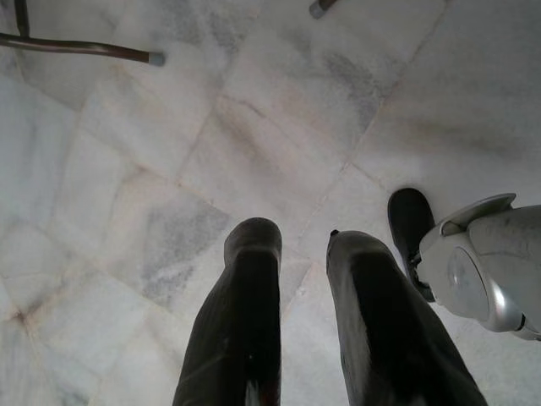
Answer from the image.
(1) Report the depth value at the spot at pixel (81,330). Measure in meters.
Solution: 0.810 meters
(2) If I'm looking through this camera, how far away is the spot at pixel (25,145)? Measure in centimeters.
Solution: 82.7 centimeters
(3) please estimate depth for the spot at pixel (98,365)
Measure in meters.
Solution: 0.806 meters
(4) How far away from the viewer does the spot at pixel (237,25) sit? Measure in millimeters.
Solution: 658 millimeters
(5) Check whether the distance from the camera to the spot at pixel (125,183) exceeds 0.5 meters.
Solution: Yes
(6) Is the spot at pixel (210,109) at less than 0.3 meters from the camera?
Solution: No
